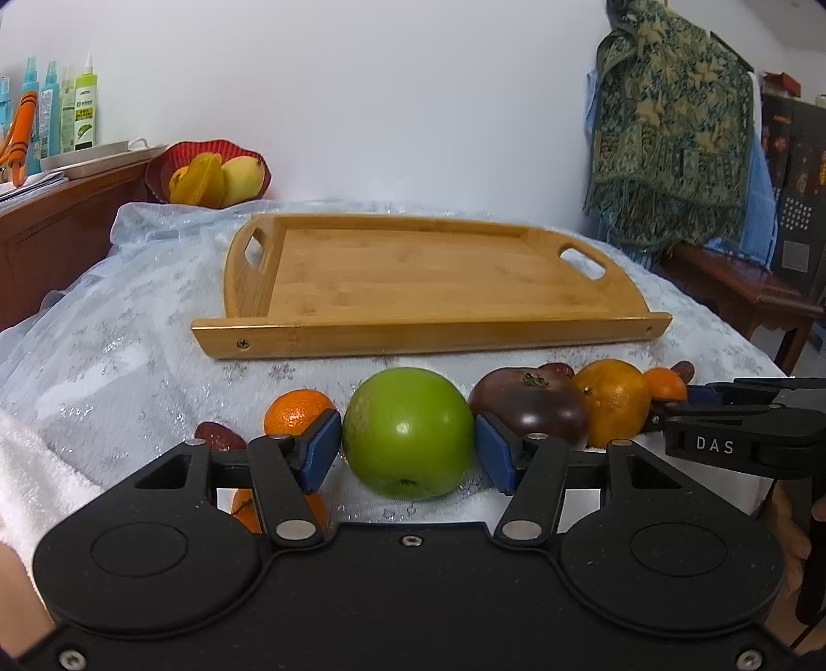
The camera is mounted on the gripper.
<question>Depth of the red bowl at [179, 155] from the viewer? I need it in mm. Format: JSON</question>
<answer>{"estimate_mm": 539}</answer>
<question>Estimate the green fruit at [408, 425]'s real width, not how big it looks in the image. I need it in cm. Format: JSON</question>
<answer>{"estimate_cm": 4.8}</answer>
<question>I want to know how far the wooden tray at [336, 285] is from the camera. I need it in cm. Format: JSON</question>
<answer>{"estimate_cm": 30.8}</answer>
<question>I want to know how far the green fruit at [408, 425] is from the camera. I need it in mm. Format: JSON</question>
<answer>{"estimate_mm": 128}</answer>
